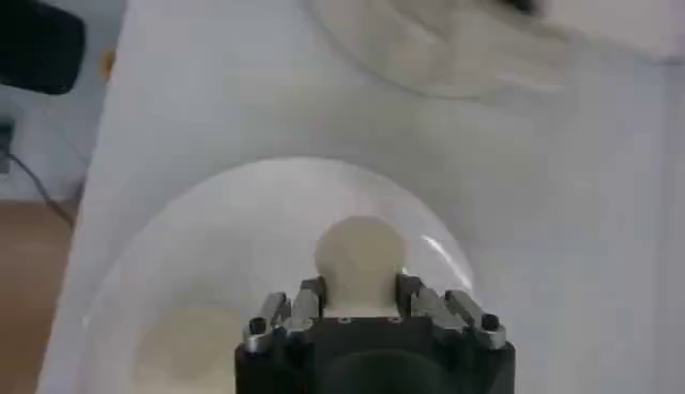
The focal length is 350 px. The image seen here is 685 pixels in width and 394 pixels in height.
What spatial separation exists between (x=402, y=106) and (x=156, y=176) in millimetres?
220

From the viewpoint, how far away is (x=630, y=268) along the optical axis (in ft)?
1.266

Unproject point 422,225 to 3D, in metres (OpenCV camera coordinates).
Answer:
(0.065, 0.020, 0.297)

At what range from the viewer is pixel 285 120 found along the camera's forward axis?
29.7 cm

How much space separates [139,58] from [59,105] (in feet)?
1.872

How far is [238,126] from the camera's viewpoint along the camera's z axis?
0.287m

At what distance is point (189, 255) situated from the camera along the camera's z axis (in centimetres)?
25.5

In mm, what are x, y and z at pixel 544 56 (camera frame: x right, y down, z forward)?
(119, -87, 206)

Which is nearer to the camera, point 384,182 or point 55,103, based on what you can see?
point 384,182

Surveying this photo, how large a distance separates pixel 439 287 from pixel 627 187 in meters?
0.273

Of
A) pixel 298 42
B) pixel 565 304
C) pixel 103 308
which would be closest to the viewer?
pixel 103 308

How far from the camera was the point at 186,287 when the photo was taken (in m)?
0.257

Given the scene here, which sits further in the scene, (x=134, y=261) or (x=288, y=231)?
(x=288, y=231)

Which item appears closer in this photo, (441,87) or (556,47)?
(556,47)

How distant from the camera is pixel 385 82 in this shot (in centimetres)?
32.5

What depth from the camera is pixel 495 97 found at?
356mm

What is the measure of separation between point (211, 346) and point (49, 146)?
66.7 centimetres

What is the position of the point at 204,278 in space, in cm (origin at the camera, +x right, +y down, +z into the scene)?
(-10.5, 5.8, 26.1)

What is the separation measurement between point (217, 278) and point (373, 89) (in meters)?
0.211

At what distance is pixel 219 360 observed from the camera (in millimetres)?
265

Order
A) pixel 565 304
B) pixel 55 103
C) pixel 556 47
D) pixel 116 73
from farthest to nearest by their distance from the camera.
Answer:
pixel 55 103 > pixel 565 304 > pixel 116 73 > pixel 556 47

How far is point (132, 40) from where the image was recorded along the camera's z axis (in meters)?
0.271

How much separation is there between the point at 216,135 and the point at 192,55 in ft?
0.225
